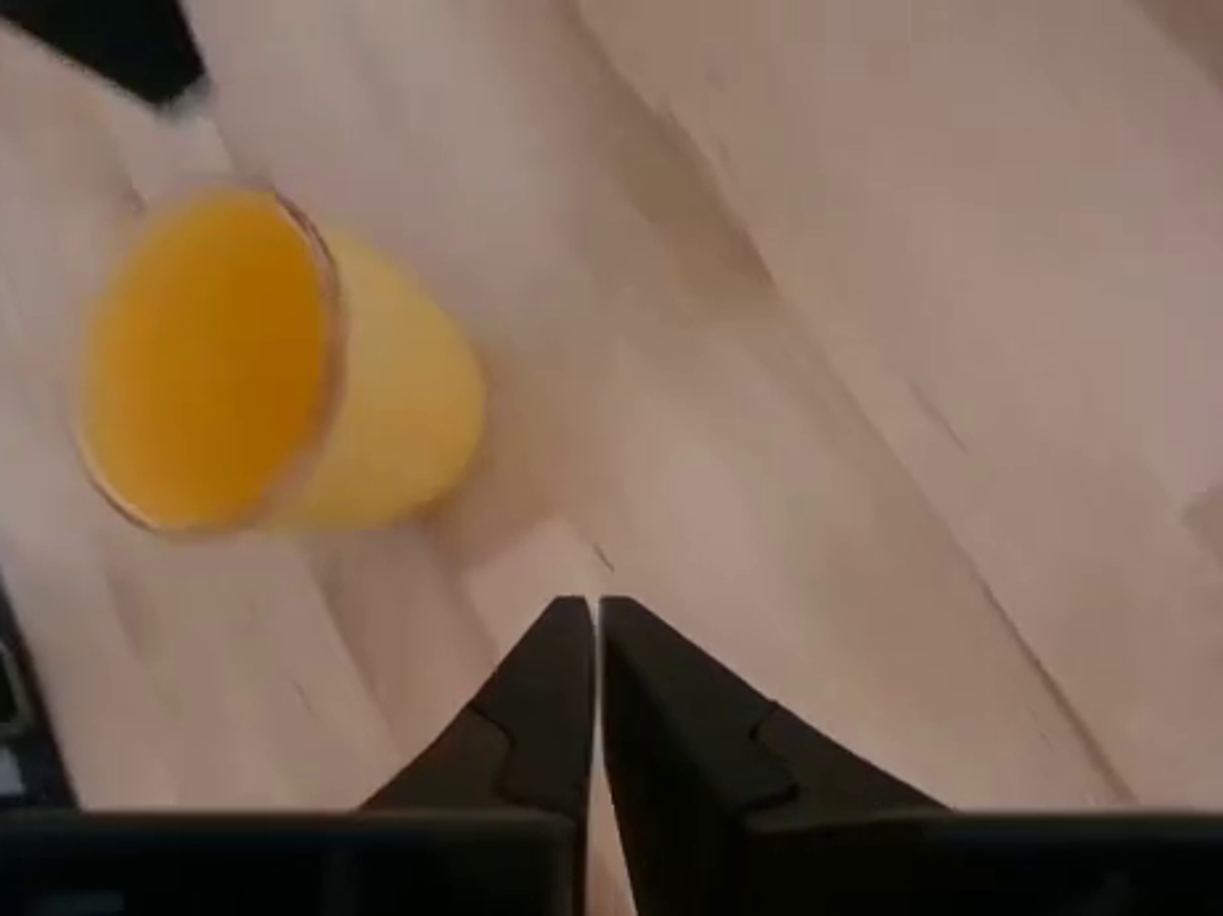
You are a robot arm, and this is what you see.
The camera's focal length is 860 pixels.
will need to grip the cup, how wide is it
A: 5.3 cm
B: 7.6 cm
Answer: B
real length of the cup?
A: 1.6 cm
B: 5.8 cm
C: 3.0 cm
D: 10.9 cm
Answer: D
